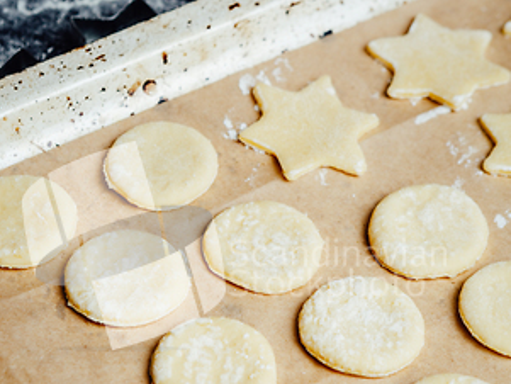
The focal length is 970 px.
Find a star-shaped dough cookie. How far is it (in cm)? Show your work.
Location: (309, 129)
Opposite edges: (260, 118), (357, 141)
Size in the image = √((357 - 260)² + (141 - 118)²) = 100 px
Physical size ≈ 4.5 cm
Distance = focal length × physical size / size in the image = 970 × 4.5 / 100 = 43.6 cm
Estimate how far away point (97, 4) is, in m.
0.494
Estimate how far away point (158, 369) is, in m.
0.380
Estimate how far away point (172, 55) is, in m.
0.450
